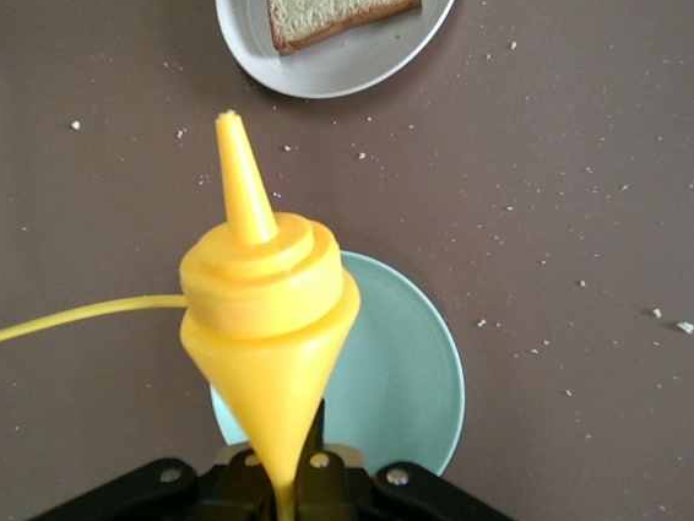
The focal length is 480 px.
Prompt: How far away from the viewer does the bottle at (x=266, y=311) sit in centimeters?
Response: 10

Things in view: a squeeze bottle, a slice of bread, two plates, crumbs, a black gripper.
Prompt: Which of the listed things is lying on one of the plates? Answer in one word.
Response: Bread

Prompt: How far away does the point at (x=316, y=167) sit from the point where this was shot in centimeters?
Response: 38

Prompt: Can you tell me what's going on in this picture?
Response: A black gripper is at a squeeze bottle above a crumb-strewn table that has two plates on it, one of them with a slice of bread.

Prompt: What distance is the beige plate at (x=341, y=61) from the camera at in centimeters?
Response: 37

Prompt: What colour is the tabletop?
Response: The tabletop is a greyish brown.

